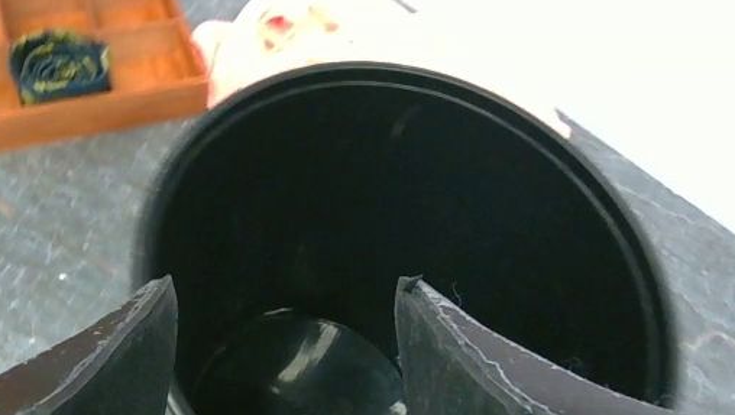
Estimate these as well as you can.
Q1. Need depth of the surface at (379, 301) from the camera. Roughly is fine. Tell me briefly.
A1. 47 cm.

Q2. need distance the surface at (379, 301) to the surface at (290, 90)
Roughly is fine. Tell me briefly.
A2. Estimated: 21 cm.

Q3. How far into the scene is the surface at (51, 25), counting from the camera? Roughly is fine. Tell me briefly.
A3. 64 cm, roughly.

